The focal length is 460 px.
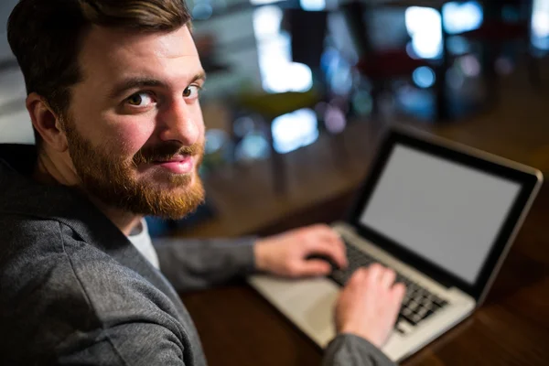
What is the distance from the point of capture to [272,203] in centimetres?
288

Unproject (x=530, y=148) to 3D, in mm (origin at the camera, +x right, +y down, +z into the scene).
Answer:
(1594, -214, 2879)

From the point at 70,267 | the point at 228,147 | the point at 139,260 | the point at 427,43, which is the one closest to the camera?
the point at 70,267

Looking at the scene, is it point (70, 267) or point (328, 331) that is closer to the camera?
point (70, 267)

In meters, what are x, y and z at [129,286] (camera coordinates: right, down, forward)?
(-0.19, 0.13, 0.59)

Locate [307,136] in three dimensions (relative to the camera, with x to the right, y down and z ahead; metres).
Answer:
(0.27, -0.37, 3.70)

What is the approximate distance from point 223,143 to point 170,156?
2.79 m

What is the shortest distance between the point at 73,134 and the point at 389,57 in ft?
9.43

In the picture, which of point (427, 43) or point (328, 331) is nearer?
point (328, 331)

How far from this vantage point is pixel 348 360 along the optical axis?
0.69 meters

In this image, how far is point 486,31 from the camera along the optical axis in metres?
3.60

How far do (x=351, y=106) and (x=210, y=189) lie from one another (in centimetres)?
150

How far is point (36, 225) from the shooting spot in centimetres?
62

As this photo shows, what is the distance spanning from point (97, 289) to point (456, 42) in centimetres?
439

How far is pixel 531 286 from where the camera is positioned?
0.85 m

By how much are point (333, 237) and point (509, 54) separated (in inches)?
166

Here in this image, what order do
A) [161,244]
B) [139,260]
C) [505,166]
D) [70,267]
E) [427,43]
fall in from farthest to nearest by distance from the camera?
1. [427,43]
2. [161,244]
3. [505,166]
4. [139,260]
5. [70,267]

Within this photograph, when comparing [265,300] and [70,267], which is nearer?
[70,267]

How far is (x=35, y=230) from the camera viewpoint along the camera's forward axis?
2.01 ft

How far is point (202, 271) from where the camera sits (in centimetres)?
100

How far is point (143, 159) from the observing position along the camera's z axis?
0.67m

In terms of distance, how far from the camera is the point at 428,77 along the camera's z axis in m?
4.13

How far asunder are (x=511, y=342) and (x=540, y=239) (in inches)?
12.5
